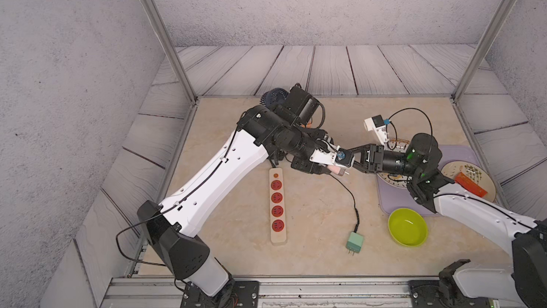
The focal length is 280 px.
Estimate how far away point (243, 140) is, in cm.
47.5
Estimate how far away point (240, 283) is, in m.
0.762
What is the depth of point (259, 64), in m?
1.138
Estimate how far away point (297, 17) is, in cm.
99.2
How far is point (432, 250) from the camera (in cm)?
82.9
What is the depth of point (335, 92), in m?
1.261
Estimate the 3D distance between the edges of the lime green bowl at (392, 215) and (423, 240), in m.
0.115
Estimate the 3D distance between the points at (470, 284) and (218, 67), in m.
1.072
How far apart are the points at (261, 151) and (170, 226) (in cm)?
17.1
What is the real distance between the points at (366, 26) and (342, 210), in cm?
64.6
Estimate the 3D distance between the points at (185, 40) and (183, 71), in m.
0.144
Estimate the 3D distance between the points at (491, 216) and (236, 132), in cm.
47.6
